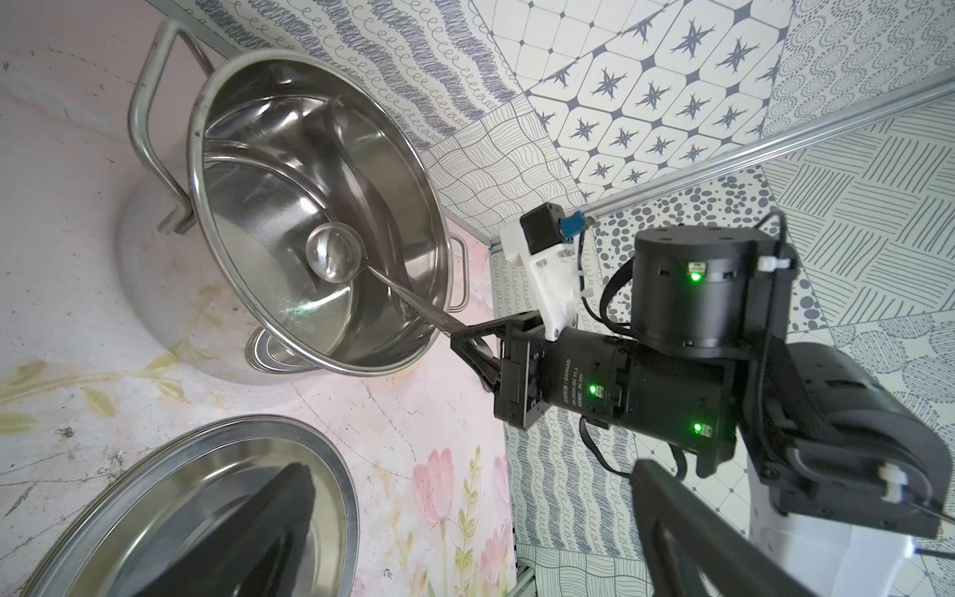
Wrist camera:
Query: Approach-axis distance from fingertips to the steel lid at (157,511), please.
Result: ~9.9 cm.
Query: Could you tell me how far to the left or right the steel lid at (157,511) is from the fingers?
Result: Left by 24.6 cm.
